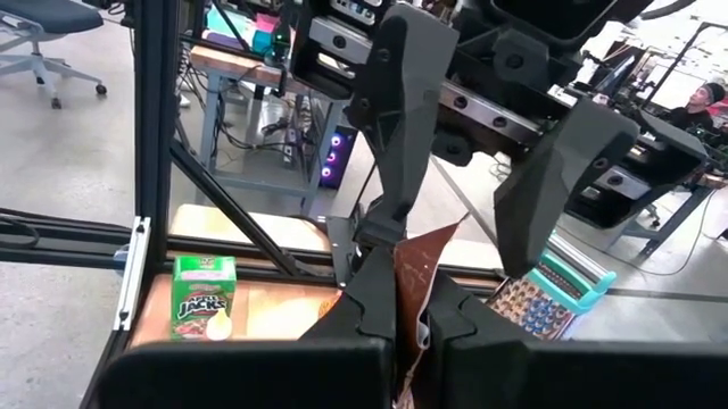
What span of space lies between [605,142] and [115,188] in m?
2.290

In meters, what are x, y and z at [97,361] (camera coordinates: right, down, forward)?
(-0.886, 0.535, 1.225)

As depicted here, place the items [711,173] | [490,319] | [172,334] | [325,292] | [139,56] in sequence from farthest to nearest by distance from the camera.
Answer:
[711,173] > [325,292] > [172,334] > [139,56] > [490,319]

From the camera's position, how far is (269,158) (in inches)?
91.72

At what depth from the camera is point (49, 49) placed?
2.977m

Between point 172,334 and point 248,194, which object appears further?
point 248,194

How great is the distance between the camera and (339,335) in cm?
5.9

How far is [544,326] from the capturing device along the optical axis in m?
0.562

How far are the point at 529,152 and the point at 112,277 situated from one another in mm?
1763

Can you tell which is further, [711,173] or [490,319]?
[711,173]

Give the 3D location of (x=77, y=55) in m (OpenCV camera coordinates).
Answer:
(-2.387, -1.240, 3.077)

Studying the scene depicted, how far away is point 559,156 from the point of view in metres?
0.138

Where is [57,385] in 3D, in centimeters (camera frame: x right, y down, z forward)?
(-94.6, 57.1, 114.0)

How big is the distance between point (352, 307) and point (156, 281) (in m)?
0.596

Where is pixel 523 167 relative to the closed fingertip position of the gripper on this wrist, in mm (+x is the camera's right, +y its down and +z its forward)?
(59, -34, 49)

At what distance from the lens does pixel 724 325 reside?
8.803 feet

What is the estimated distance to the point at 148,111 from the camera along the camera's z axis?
43.9 centimetres

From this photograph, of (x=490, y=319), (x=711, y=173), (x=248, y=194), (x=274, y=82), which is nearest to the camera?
(x=490, y=319)

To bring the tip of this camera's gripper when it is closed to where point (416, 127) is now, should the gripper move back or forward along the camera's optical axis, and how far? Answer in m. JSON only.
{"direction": "forward", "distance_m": 0.019}

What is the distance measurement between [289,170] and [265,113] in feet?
2.754

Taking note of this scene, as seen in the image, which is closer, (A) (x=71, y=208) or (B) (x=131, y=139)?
(A) (x=71, y=208)

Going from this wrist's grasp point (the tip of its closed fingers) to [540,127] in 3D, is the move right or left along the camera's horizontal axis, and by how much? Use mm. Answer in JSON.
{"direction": "right", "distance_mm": 72}

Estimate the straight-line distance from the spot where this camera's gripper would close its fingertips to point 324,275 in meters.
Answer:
0.567

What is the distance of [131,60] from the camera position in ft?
10.908

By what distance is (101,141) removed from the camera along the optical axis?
88.21 inches

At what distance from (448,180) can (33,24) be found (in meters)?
3.100

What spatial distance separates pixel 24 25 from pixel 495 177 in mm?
3827
